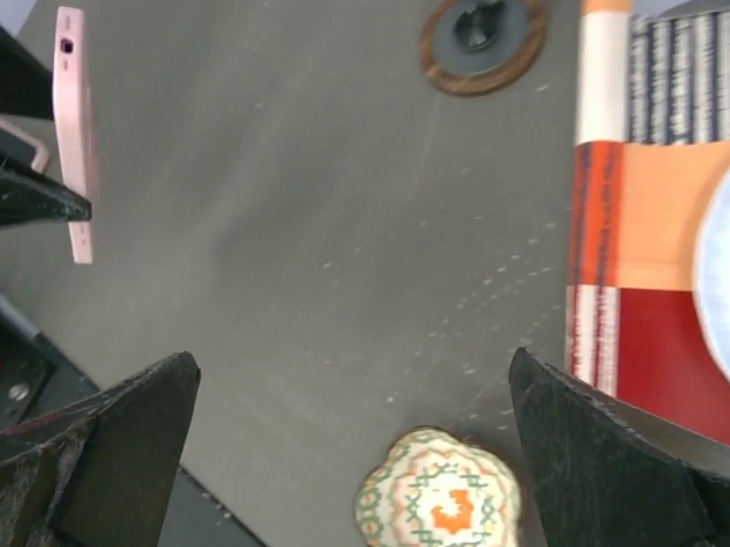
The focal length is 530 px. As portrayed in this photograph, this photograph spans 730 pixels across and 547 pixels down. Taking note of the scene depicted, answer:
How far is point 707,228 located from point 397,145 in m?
0.216

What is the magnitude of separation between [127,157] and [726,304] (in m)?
0.504

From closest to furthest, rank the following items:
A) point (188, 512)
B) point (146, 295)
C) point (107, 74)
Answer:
point (188, 512) → point (146, 295) → point (107, 74)

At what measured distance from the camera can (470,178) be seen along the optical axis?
37.4 cm

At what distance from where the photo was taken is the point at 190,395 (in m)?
0.143

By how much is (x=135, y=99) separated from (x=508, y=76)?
0.370 m

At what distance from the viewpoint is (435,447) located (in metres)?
0.314

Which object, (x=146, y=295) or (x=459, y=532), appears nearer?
(x=459, y=532)

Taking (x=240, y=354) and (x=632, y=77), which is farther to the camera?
(x=240, y=354)

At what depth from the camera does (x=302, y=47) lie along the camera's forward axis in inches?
18.38

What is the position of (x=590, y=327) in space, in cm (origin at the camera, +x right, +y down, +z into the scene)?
(13.2, 3.2, 30.8)

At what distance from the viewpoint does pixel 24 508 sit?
0.073 m

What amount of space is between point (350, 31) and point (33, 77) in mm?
245

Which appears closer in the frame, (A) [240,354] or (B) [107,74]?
(A) [240,354]

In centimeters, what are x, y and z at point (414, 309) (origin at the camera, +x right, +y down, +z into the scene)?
(3.4, 2.5, 36.6)

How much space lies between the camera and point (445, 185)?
38.1 centimetres

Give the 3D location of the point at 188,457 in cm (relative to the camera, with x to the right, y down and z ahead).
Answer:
(-13.8, 14.3, 40.6)

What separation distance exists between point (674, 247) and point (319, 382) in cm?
24.4

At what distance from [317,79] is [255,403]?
0.271 meters

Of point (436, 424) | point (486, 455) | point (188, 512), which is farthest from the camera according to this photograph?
point (188, 512)

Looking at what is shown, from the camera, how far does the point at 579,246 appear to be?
321 mm

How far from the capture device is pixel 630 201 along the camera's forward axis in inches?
12.60

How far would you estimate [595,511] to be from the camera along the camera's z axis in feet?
0.313
